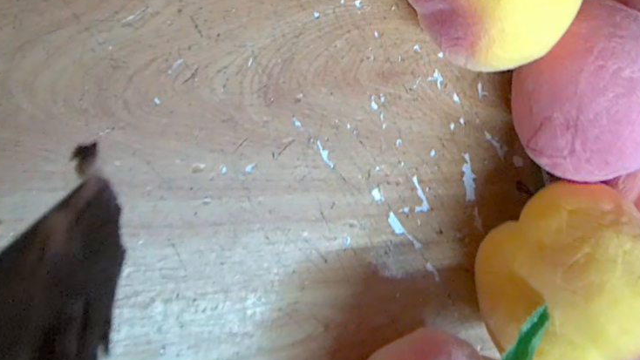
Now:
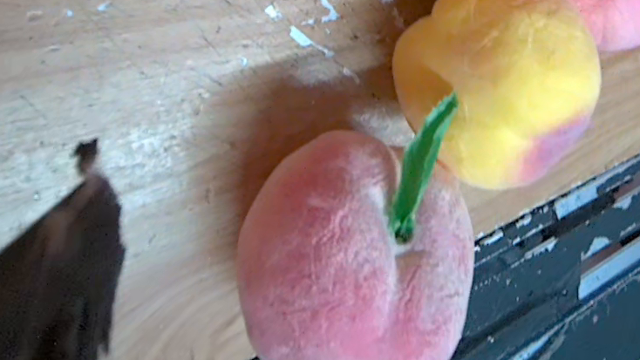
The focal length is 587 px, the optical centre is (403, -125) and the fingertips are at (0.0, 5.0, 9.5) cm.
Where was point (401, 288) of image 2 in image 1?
out of view
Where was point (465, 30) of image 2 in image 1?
[557, 242]
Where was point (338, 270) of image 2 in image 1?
out of view
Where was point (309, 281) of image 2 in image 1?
out of view
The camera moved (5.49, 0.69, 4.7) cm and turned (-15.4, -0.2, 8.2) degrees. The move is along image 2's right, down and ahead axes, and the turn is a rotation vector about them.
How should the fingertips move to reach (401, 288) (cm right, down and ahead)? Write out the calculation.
Match in image 1: out of view, so can't triangulate
Depth ~ 18.2 cm
Right of the camera ~ -0.1 cm
Down from the camera ~ 12.0 cm
Offset = (right, down, depth) - fingertips = (-0.1, 12.0, 18.2) - (0.0, 5.0, 9.5) = (-0.1, 7.0, 8.7) cm
Between the fingers? no
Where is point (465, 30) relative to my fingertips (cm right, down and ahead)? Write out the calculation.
Match in image 1: (557, 242)
Lens distortion: small
Without the rotation = (557, 242) rotated by (15.4, 0.2, -8.2) degrees = (577, 29)
Disparity in x = 577 - 465 = 112 px
Pixels from centre = 577 - 403 = 174 px
Depth = (focal length * move right - pixels from centre * move ahead) / disparity = (587 * 5.49 - 174 * 4.7) / 112 = (3222.63 - 817.8) / 112 = 2404.83 / 112 = 21.5 cm
Right of the camera ~ 2.3 cm
Down from the camera ~ 5.3 cm
Offset = (right, down, depth) - fingertips = (2.3, 5.3, 21.5) - (0.0, 5.0, 9.5) = (2.3, 0.3, 12.0) cm
Between the fingers? no
